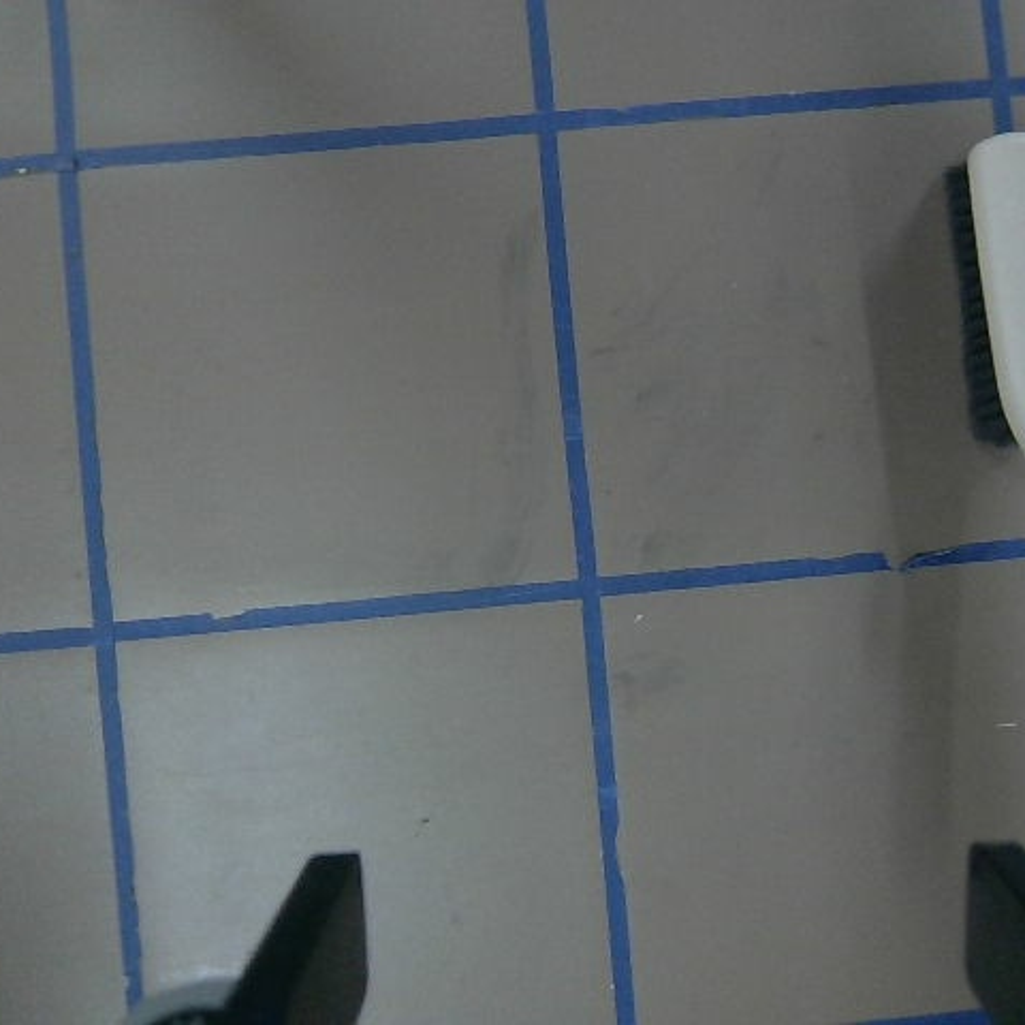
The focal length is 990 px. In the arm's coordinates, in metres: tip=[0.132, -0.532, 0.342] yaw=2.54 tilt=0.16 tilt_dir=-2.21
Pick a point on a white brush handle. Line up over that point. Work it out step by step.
White brush handle: pixel (1021, 255)
Going straight down, the gripper lands at: (611, 670)
Error right in the image ≈ 0.195 m
Error up in the image ≈ 0.196 m
Image right, in the arm's axes = (cos(yaw), sin(yaw)) = (cos(2.54), sin(2.54)) = (-0.824, 0.566)
Image up, in the arm's axes = (-sin(yaw), cos(yaw)) = (-0.566, -0.824)
Move = error right · image right + error up · image up = 0.195 · (-0.824, 0.566) + 0.196 · (-0.566, -0.824) = (-0.272, -0.051) m
Target = tip + move = (0.132, -0.532) + (-0.272, -0.051) = (-0.140, -0.583) m
Distance to move = √((-0.272)² + (-0.051)²) = 0.277 m
Lined up already (within 0.02 m)? 0.277 ≥ 0.02, so no
